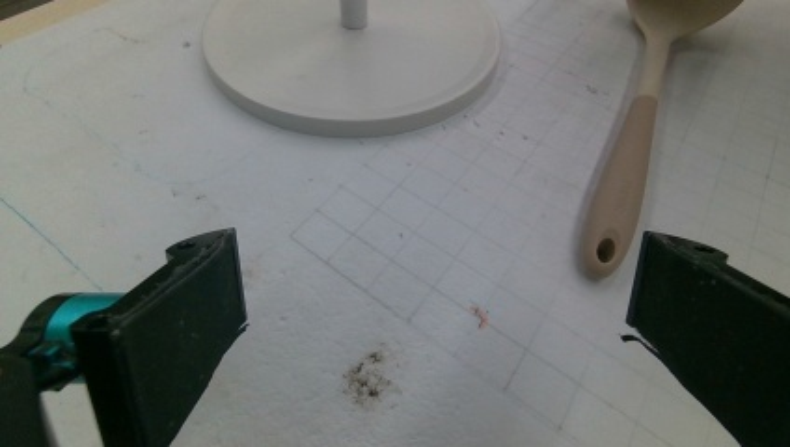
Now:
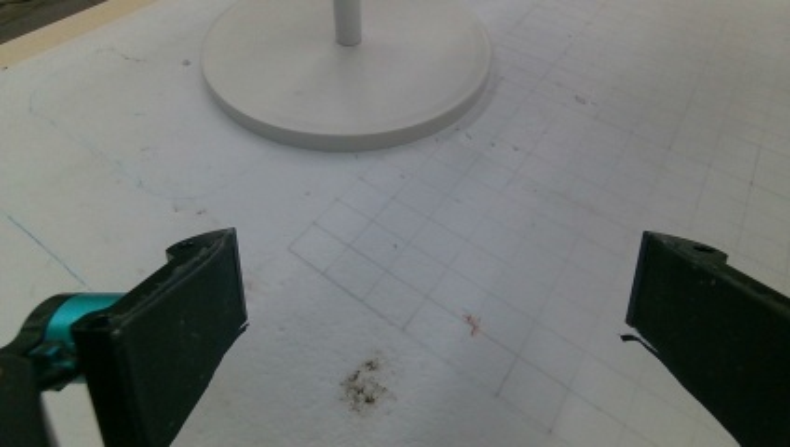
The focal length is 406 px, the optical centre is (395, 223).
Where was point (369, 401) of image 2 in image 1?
[373, 394]
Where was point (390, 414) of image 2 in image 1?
[394, 408]
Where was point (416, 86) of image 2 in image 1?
[423, 72]
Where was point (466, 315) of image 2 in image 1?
[474, 307]
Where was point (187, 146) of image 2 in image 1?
[186, 129]
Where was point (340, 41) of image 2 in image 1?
[345, 25]
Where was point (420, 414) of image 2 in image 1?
[425, 408]
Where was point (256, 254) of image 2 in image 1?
[257, 241]
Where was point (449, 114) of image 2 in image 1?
[458, 101]
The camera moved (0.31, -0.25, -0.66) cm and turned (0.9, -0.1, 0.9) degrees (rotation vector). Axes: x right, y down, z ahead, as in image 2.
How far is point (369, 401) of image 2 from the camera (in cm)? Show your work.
Same point in image 1: (373, 394)
Lens distortion: small
Corrected for the turn = (373, 394) rotated by (-0.9, 0.1, -0.9) degrees = (376, 402)
Disparity in x = 376 - 369 = 7 px, too small to triangulate
Depth by eye ~ 16.4 cm
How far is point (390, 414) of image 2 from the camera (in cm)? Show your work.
Same point in image 1: (394, 408)
Lens distortion: small
Corrected for the turn = (394, 408) rotated by (-0.9, 0.1, -0.9) degrees = (398, 416)
Disparity in x = 398 - 390 = 8 px, too small to triangulate
Depth by eye ~ 16.1 cm
